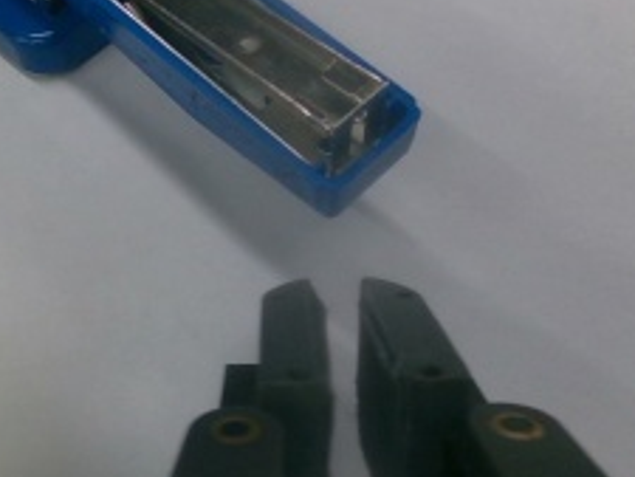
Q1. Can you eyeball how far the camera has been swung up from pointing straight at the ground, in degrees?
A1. 25°

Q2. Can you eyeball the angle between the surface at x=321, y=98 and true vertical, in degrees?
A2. 85°

